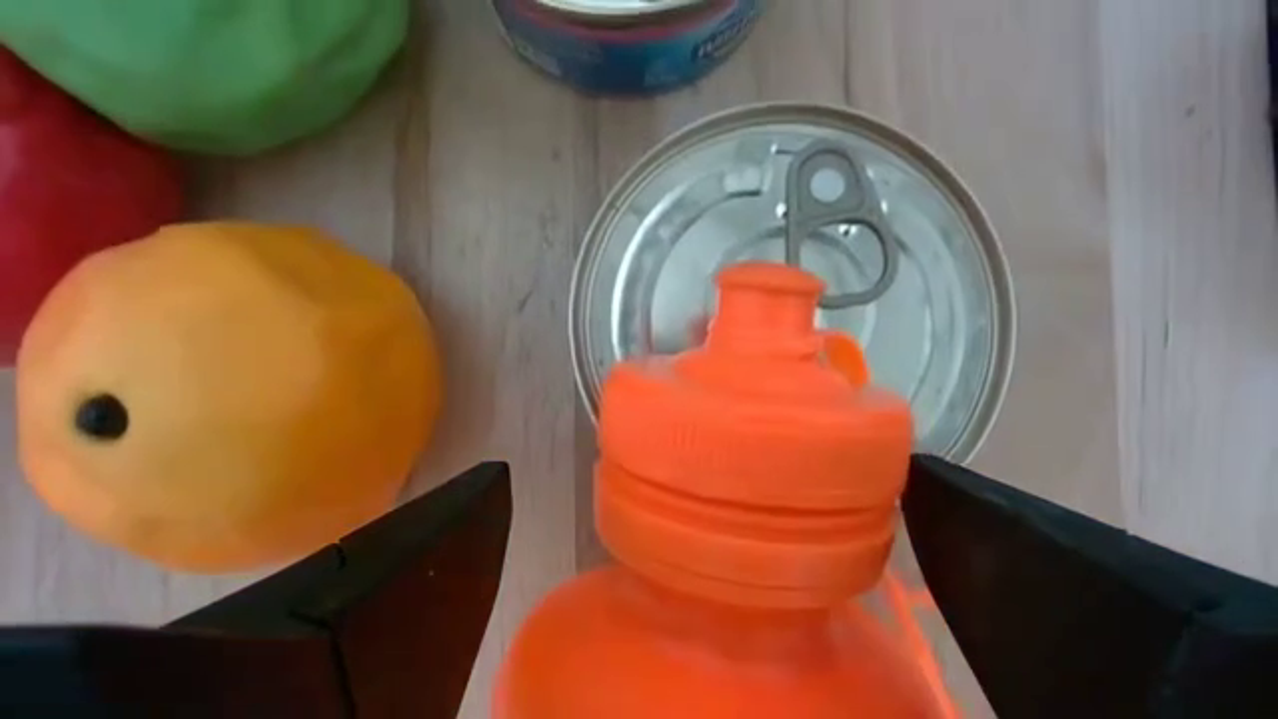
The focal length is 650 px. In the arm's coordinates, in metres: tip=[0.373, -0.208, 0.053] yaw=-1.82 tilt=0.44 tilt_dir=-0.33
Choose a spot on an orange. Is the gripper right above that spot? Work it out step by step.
Orange: at (220, 390)
Spot straight below the gripper: (704, 478)
Gap right in the picture ≈ -0.076 m
Gap up in the picture ≈ 0.014 m
Picture right, in the arm's axes = (cos(yaw), sin(yaw)) = (cos(-1.82), sin(-1.82)) = (-0.247, -0.969)
Picture up, in the arm's axes = (-sin(yaw), cos(yaw)) = (0.969, -0.247)
Move = gap right * picture right + gap up * picture up = -0.076 * (-0.247, -0.969) + 0.014 * (0.969, -0.247) = (0.032, 0.070) m
Target = tip + move = (0.373, -0.208) + (0.032, 0.070) = (0.405, -0.138) m
Distance to move = sqrt(0.032^2 + 0.070^2) = 0.077 m
Lined up (within 0.02 m)? 0.077 >= 0.02, so no
